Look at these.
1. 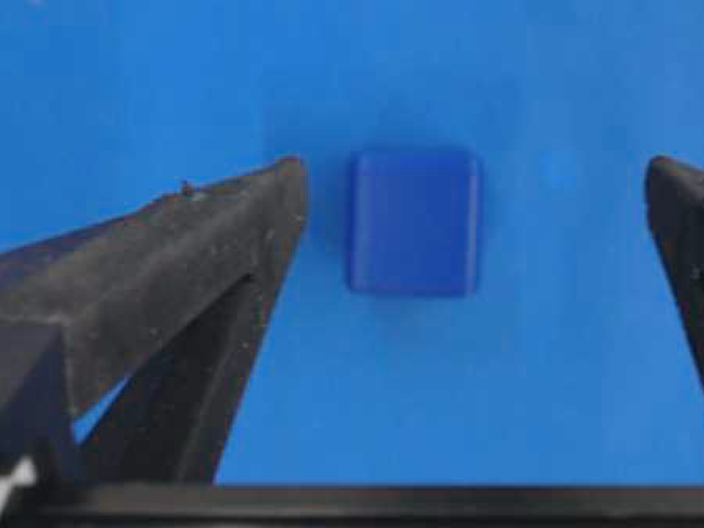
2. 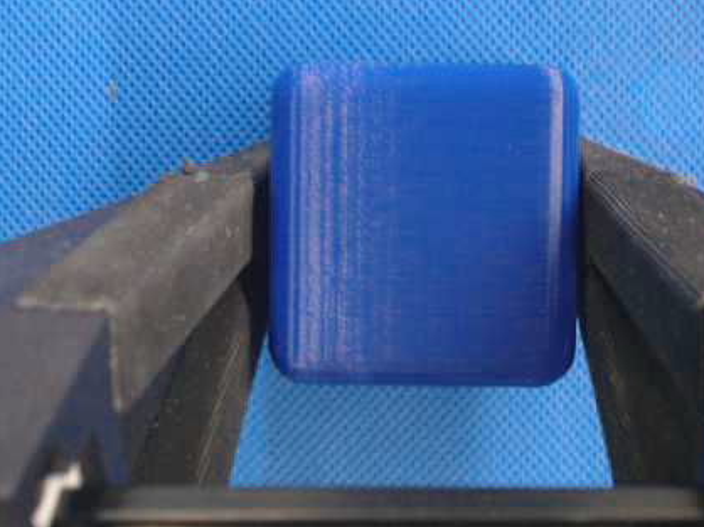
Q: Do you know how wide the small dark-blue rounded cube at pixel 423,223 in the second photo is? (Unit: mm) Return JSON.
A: {"estimate_mm": 38}
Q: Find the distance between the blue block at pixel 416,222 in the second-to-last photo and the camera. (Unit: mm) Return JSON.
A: {"estimate_mm": 289}
